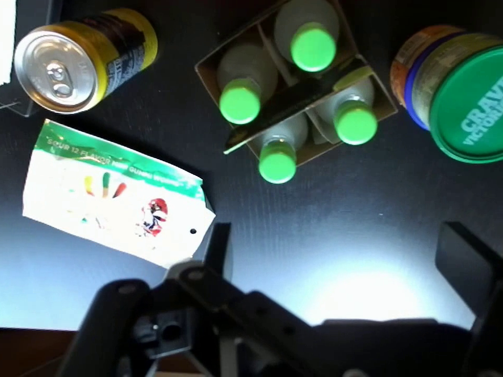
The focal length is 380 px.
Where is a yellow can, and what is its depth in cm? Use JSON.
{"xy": [85, 60], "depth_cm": 25.4}
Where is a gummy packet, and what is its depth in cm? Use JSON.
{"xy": [110, 193], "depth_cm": 44.9}
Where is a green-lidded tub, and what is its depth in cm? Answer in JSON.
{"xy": [495, 104], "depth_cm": 27.8}
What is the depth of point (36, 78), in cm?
26.1
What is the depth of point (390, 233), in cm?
48.8
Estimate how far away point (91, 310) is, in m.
0.10
